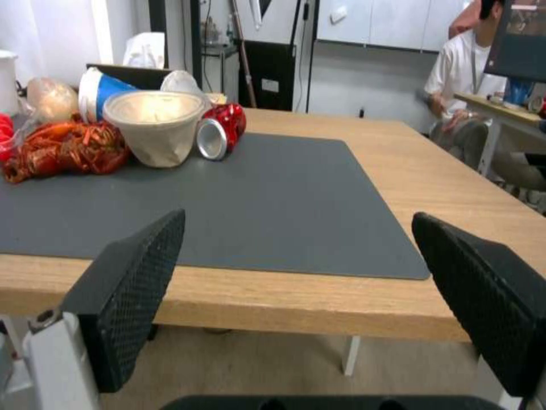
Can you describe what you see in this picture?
I see a wooden table with a flat mat on it, a cluster of items including a bowl, a can and what looks like red crayfish at the left, my gripper's two dark fingers in the foreground, and a seated person in the background.
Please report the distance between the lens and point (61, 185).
357 mm
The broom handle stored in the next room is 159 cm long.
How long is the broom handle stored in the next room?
The broom handle is 159 cm long.
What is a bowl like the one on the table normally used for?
A bowl is normally used for holding food.
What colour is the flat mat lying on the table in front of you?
The mat is dark grey.
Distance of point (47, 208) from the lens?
311 mm
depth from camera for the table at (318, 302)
229 mm
